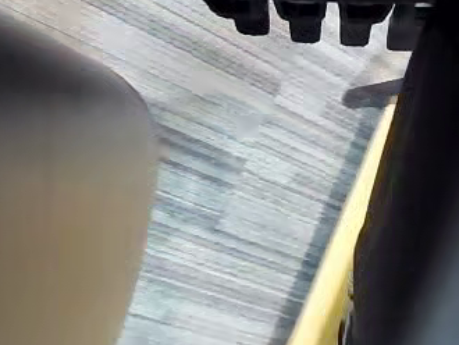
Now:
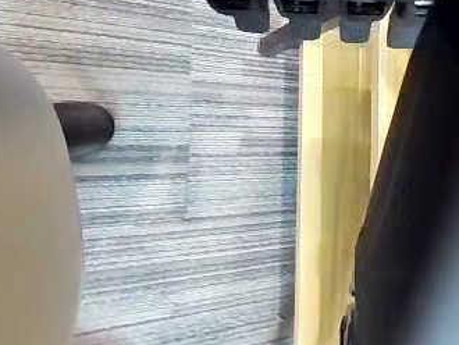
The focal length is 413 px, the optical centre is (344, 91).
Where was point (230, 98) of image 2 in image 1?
[300, 131]
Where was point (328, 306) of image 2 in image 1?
out of view
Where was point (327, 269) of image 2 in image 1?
[327, 341]
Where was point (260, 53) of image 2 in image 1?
[343, 102]
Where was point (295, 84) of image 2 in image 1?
[364, 142]
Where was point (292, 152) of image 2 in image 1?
[336, 205]
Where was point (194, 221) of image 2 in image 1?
[220, 235]
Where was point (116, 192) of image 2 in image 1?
[168, 176]
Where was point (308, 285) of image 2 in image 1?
out of view
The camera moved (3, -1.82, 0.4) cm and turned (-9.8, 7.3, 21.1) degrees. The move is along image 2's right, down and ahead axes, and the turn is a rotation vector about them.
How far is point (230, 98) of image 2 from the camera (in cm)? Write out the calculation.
In image 1: (300, 131)
Lens distortion: small
With the camera's turn undone = (300, 131) rotated by (9.8, -7.3, -21.1) degrees = (252, 85)
Parallax in x = 252 - 230 = 22 px
Pixels from centre = 252 - 344 = -92 px
Depth = (focal length * move right - pixels from centre * move ahead) / parallax = (413 * 3 - (-92) * 0.4) / 22 = (1239 - (-36.8)) / 22 = 1275.8 / 22 = 58.0 cm
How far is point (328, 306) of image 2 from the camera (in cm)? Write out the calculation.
In image 1: out of view, so can't triangulate
Depth: about 53.3 cm
